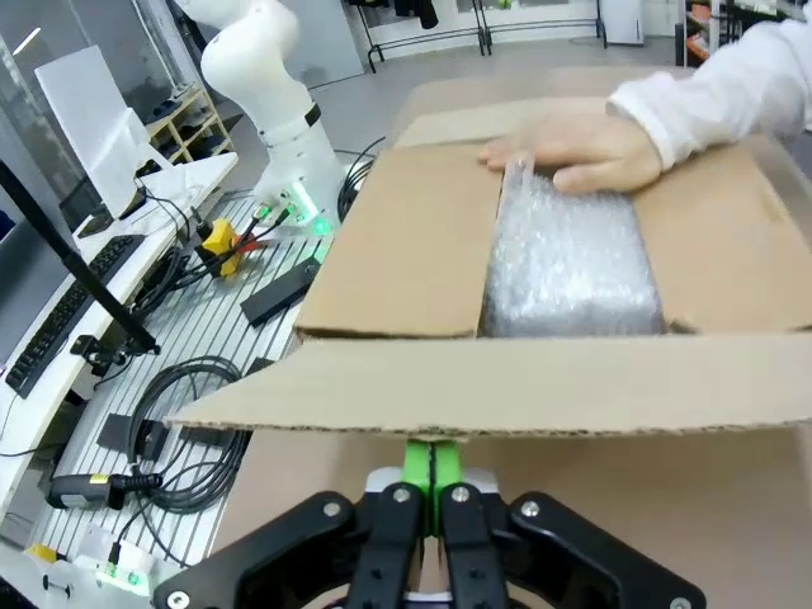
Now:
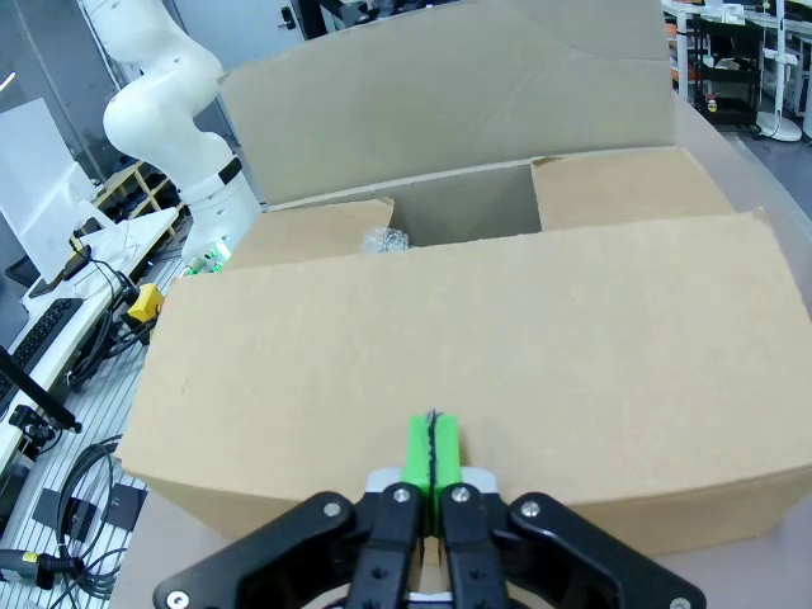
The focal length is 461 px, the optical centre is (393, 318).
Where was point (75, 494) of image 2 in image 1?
[147, 416]
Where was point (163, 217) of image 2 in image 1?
[222, 162]
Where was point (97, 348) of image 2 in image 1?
[168, 278]
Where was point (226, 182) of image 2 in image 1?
[311, 124]
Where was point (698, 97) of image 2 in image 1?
hidden
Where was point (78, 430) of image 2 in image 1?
[156, 353]
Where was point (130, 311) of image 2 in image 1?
[204, 243]
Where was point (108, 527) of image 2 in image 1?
[188, 444]
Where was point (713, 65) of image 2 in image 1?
hidden
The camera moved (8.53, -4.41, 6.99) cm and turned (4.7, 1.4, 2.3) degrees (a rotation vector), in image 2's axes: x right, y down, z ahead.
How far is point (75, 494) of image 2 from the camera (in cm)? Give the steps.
Match in image 1: (147, 416)
Lens distortion: too large to triangulate
Estimated depth: about 52.0 cm
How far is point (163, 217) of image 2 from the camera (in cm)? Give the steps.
Match in image 1: (222, 162)
Lens distortion: too large to triangulate
Estimated depth: about 98.2 cm
